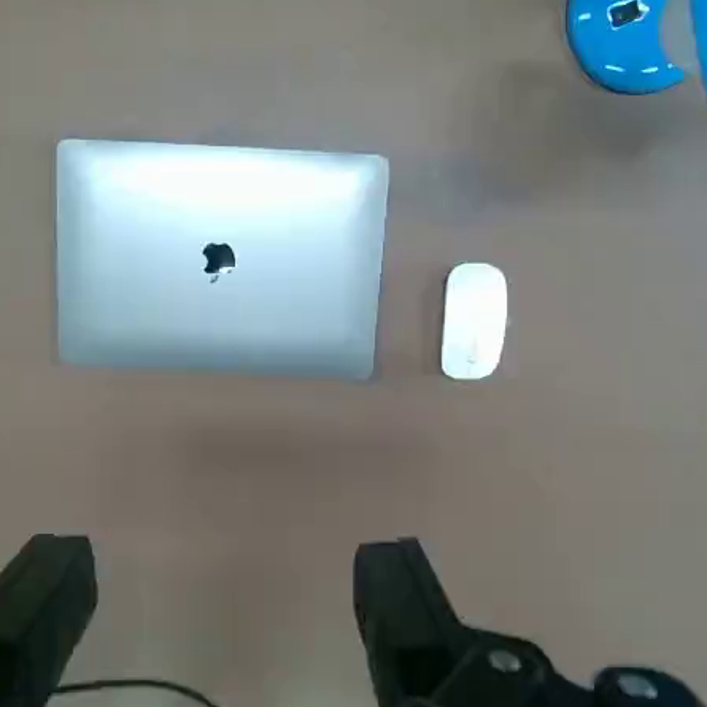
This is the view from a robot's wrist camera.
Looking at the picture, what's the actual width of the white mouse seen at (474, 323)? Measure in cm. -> 6.4cm
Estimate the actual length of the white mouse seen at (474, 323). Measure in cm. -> 11.3cm
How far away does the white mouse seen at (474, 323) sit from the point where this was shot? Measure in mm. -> 585mm
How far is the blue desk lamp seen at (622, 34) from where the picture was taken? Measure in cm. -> 53.6cm
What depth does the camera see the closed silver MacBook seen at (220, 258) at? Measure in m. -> 0.575m
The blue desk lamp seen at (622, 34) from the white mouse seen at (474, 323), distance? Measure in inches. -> 11.1in
